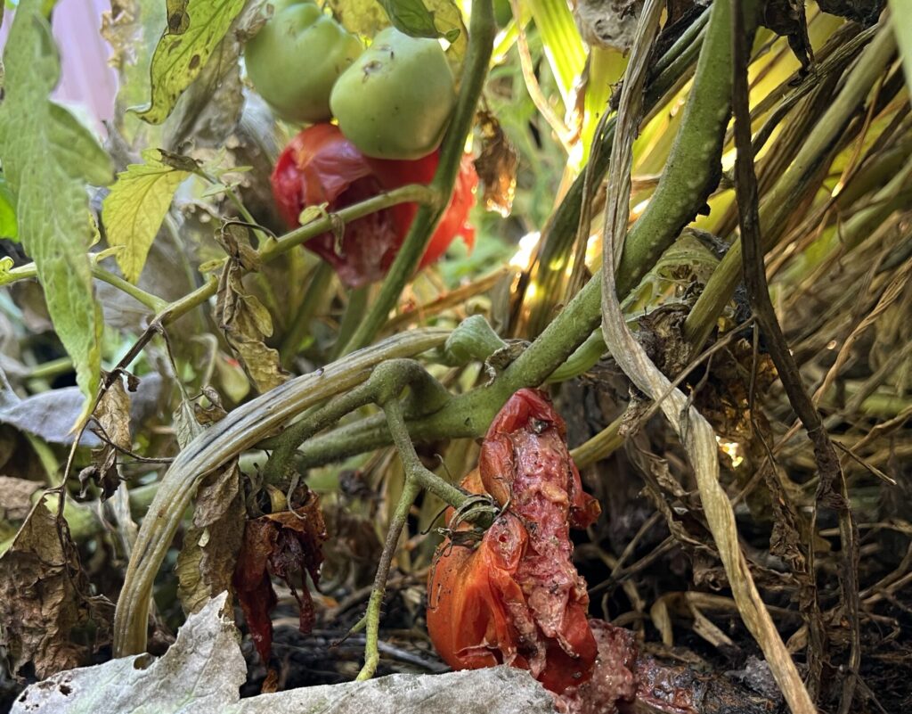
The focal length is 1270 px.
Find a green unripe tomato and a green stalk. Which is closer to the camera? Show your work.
Green unripe tomato: at (395, 97), depth ≈ 52.1 cm
Green stalk: at (226, 449), depth ≈ 45.1 cm
Comparison: 45.1 < 52.1
Answer: green stalk
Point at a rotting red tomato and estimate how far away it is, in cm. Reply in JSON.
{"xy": [520, 559], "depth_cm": 41.6}
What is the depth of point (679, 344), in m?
0.437
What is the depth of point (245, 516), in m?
0.454
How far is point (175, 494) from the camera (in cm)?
44.8
